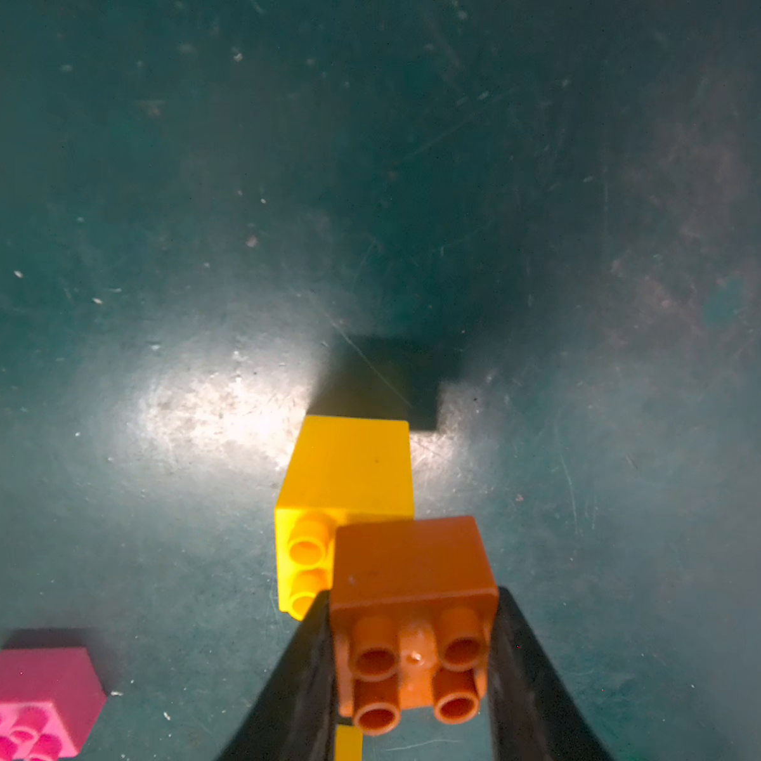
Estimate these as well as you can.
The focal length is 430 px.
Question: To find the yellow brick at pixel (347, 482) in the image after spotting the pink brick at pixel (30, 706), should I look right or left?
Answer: right

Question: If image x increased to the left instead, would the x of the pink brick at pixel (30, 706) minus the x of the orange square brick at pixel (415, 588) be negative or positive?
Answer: positive

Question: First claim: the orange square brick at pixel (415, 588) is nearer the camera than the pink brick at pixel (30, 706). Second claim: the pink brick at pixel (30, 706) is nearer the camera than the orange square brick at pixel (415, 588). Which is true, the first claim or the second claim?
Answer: the first claim

